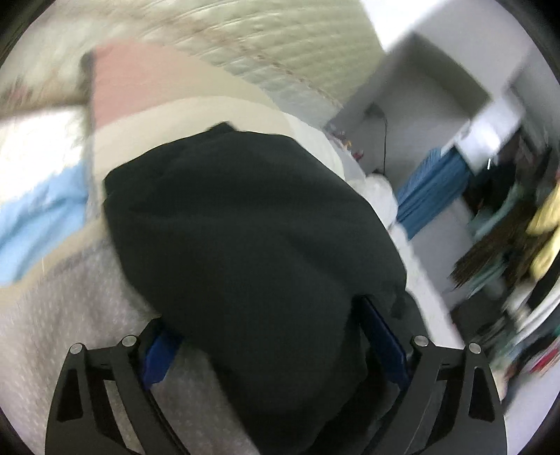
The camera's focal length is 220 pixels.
Estimate depth: the spot at (x=362, y=111).
92.1 cm
Compared to the spot at (x=164, y=84), how much farther from the lens is the spot at (x=381, y=157)?
87.8 cm
How far back from the lens is the spot at (x=424, y=197)?
151.2 cm
Does the spot at (x=144, y=77) appear closer to the camera than the spot at (x=417, y=193) in this picture?
yes
If you measured straight from the spot at (x=144, y=77) to the spot at (x=381, y=157) with a ruler, what would you get?
115.8 cm
How far does the spot at (x=156, y=97) lie from the point of view of this shot?
12.1 cm
